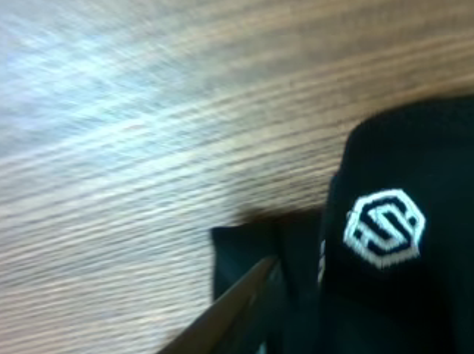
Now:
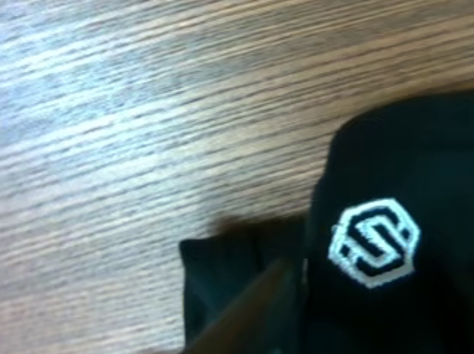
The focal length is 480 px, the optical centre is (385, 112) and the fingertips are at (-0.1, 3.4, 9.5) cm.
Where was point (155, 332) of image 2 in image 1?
[185, 313]
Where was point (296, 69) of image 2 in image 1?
[316, 75]
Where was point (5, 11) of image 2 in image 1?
[59, 20]
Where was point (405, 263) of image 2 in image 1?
[411, 246]
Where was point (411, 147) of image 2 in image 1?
[420, 146]
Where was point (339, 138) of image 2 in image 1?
[353, 138]
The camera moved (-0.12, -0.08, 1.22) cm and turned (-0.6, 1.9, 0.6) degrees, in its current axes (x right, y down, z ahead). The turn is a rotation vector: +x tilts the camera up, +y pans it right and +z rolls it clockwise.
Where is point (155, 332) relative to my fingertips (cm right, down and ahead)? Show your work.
Same point in image 1: (185, 313)
Lens distortion: small
Without the rotation = (185, 313) rotated by (0.6, -1.9, -0.6) degrees = (169, 312)
Shift in y = 312 - 332 = -20 px
Pixels from centre = 312 - 112 = 200 px
Depth = (focal length * move down - pixels from centre * move ahead) / shift = (480 * (-0.08) - 200 * 1.22) / (-20) = (-38.4 - 244) / (-20) = -282.4 / (-20) = 14.1 cm
Right of the camera = (x - centre x) * depth / focal length = (155 - 385) * 14.1 / 480 = -6.8 cm
Down from the camera = (y - centre y) * depth / focal length = (332 - 112) * 14.1 / 480 = 6.5 cm
From the fingertips = (right, down, depth) - fingertips = (-6.8, 6.5, 14.1) - (-0.1, 3.4, 9.5) = (-6.7, 3.1, 4.6) cm
Between the fingers? no
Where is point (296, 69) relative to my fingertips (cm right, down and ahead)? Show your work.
Same point in image 1: (316, 75)
Lens distortion: small
Without the rotation = (316, 75) rotated by (0.6, -1.9, -0.6) degrees = (299, 71)
Shift in x = 299 - 296 = 3 px, too small to triangulate
Depth ≈ 13.0 cm
Right of the camera = (x - centre x) * depth / focal length = (296 - 385) * 13.0 / 480 = -2.4 cm
Down from the camera = (y - centre y) * depth / focal length = (69 - 112) * 13.0 / 480 = -1.2 cm
From the fingertips = (right, down, depth) - fingertips = (-2.4, -1.2, 13.0) - (-0.1, 3.4, 9.5) = (-2.3, -4.6, 3.5) cm
Between the fingers? no
